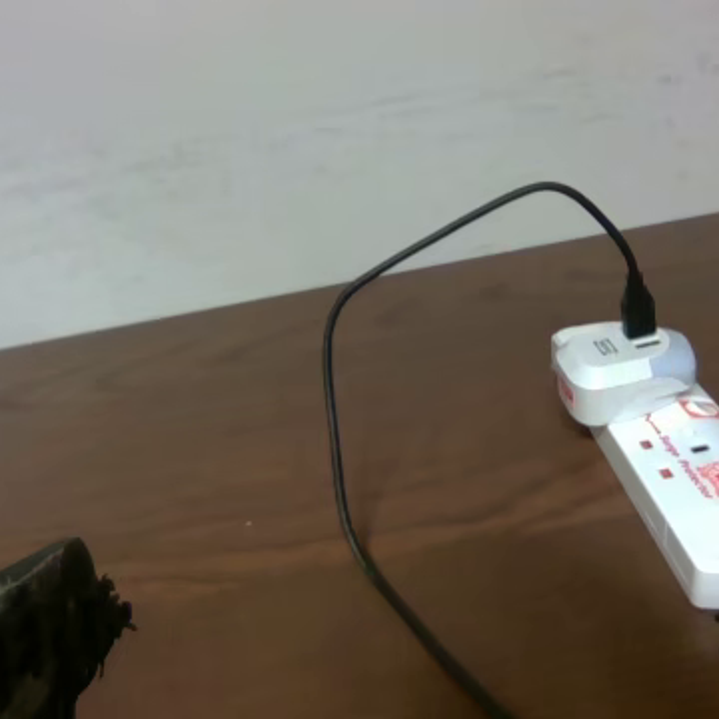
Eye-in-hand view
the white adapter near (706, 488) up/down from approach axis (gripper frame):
down by 0.11 m
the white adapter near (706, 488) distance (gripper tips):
0.24 m
